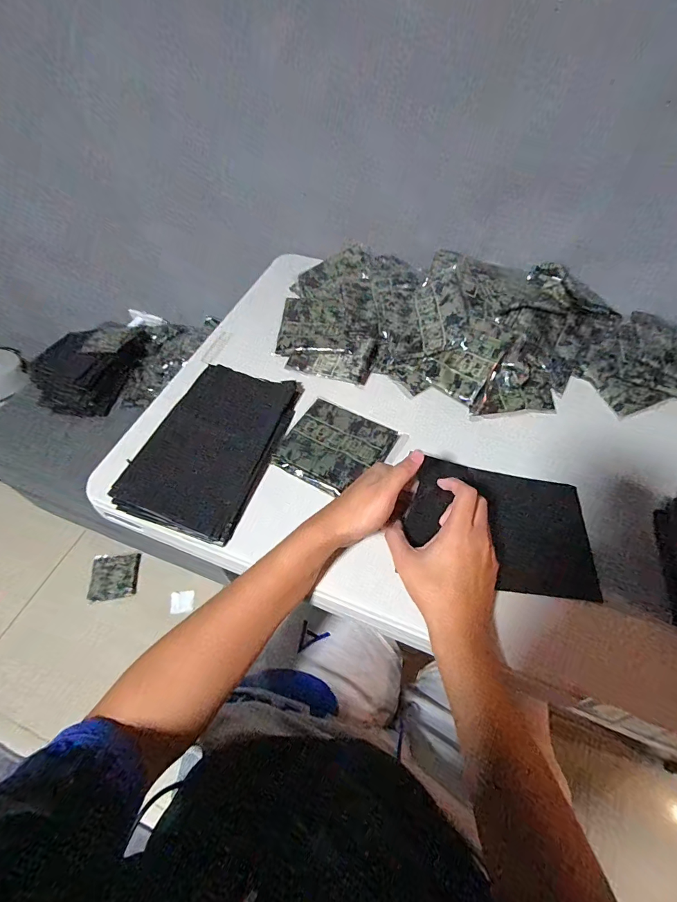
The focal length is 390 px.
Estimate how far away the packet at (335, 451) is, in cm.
51.9
